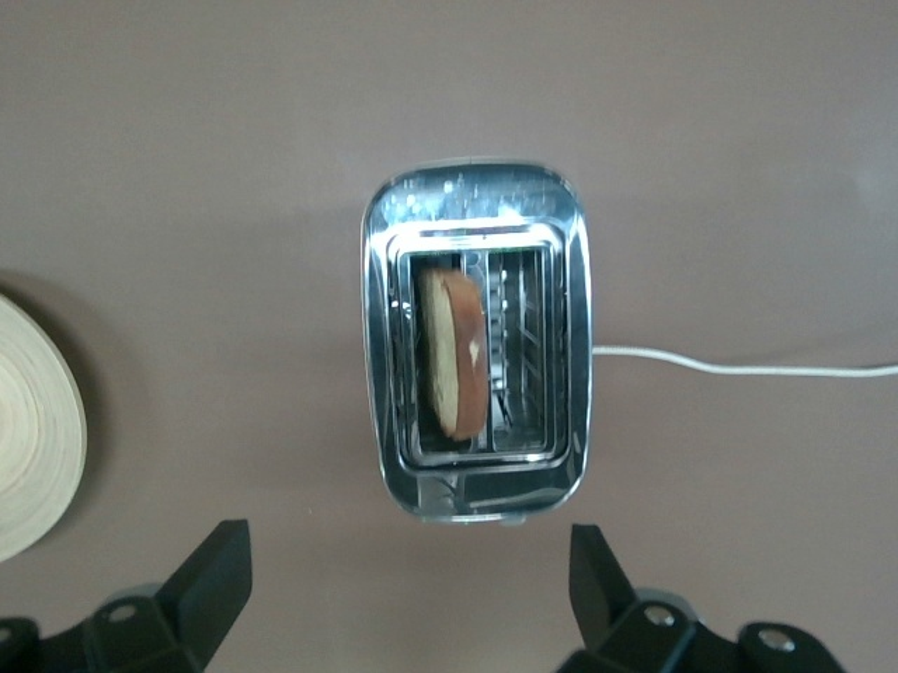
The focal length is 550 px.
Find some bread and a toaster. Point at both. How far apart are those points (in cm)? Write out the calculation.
Bread: pixel (451, 295), depth ≈ 32.2 cm
Toaster: pixel (503, 223), depth ≈ 35.5 cm
Gap in the image plane ≈ 6.0 cm
Depth gap = 35.5 − 32.2 = 3.3 cm
Distance = √(gap in the image plane² + depth gap²) = √(6.0² + 3.3²) = 6.8 cm
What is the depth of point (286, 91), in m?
0.510
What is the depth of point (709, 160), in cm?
53.1
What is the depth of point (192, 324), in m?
0.542
